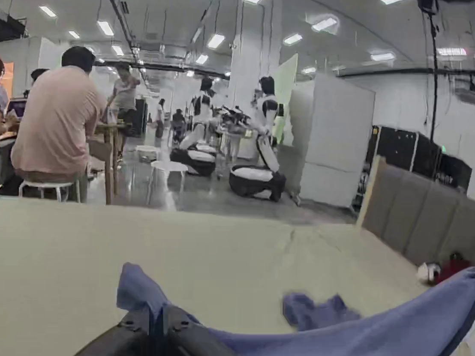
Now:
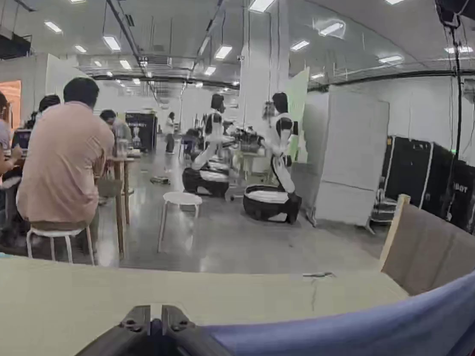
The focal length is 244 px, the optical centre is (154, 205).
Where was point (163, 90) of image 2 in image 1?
[154, 78]
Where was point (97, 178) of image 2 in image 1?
[88, 138]
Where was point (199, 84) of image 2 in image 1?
[190, 73]
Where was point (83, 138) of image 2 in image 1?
[78, 93]
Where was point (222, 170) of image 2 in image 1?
[210, 152]
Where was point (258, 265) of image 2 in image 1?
hidden
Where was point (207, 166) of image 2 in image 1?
[194, 147]
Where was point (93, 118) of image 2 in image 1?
[89, 80]
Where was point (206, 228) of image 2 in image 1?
[192, 201]
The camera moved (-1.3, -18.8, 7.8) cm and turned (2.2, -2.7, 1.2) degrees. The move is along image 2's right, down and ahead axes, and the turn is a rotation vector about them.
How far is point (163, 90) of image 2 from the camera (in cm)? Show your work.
Same point in image 1: (154, 78)
Lens distortion: too large to triangulate
Estimated depth ≈ 706.6 cm
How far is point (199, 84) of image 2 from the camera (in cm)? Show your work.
Same point in image 1: (190, 73)
Lens distortion: too large to triangulate
Estimated depth ≈ 677.1 cm
